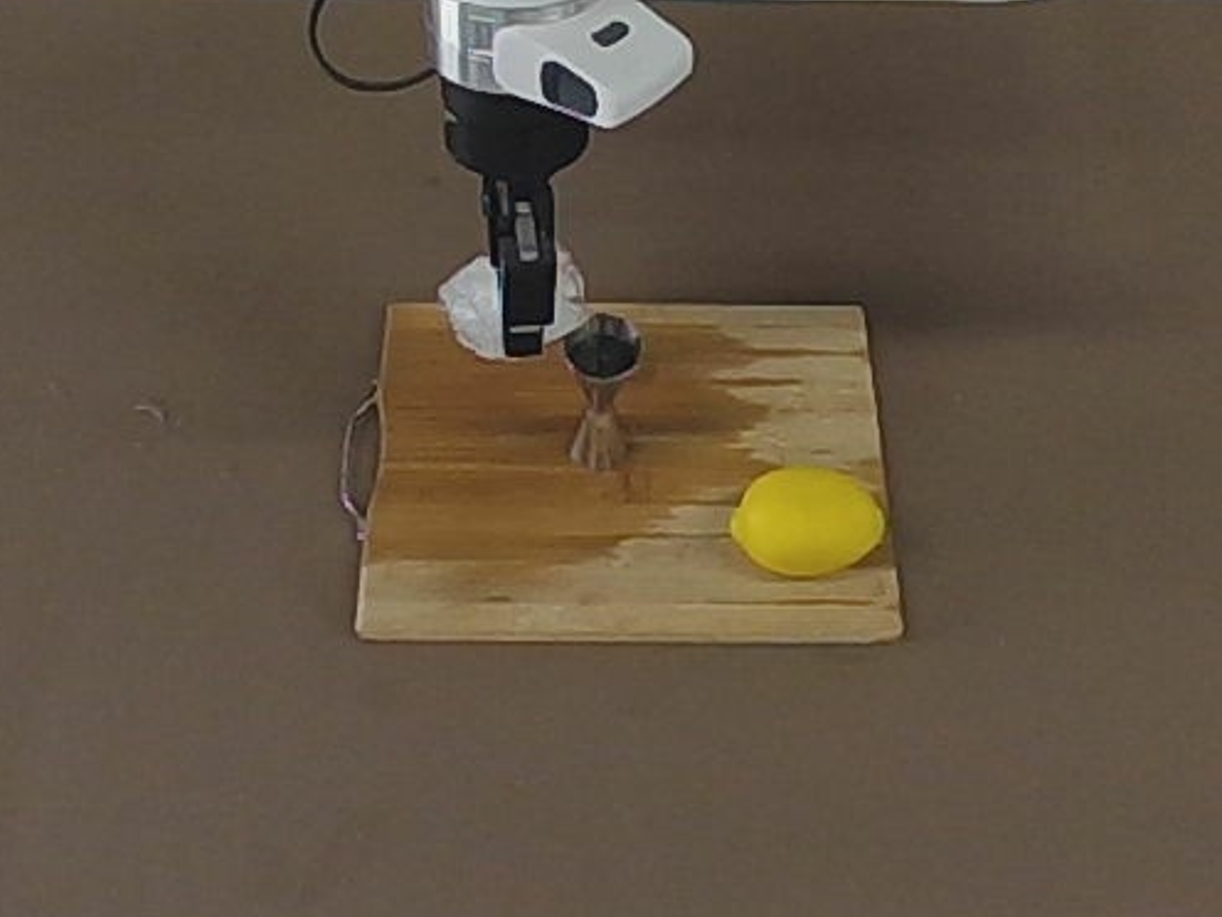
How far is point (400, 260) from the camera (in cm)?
108.3
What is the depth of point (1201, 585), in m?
0.94
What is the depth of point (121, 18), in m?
1.22
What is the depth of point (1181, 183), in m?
1.13
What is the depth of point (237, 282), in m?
1.07
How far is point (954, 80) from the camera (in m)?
1.20
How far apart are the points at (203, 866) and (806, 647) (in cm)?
36.7
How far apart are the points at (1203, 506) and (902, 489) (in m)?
0.19
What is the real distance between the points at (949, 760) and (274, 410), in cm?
47.8
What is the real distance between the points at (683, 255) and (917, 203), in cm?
18.1
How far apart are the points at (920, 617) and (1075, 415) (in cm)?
19.2
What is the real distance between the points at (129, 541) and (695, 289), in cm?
41.3
